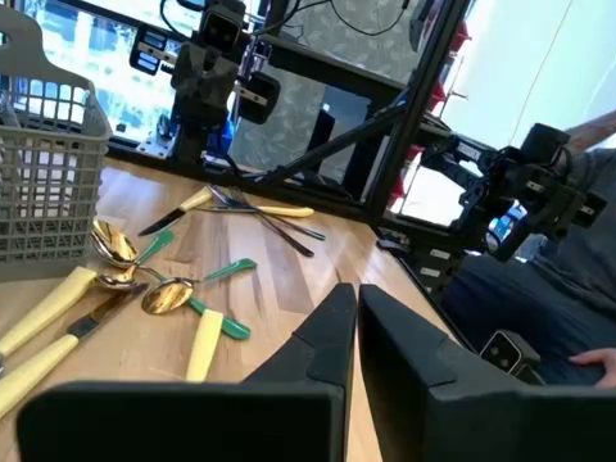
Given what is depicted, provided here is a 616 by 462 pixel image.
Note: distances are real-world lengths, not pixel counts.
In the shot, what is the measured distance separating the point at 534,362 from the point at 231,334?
1.012ft

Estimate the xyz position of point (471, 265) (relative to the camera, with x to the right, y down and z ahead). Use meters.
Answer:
(0.371, 0.077, 0.941)

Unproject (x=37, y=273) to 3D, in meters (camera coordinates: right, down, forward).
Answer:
(-0.239, 0.038, 0.364)

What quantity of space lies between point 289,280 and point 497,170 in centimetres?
48.0

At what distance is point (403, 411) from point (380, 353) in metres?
0.014

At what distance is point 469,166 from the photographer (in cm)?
92.2

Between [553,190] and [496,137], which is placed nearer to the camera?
[553,190]

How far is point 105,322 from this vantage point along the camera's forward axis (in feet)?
1.125

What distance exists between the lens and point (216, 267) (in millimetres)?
485

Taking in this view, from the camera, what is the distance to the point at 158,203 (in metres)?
0.590

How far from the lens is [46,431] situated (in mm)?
35

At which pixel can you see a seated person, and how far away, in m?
(612, 244), 0.871 m

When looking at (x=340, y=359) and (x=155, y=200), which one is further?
(x=155, y=200)

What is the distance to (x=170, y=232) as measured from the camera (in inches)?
20.23

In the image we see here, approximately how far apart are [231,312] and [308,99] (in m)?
1.281

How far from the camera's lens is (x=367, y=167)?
3.071 feet

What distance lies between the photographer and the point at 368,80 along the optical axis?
3.735 feet
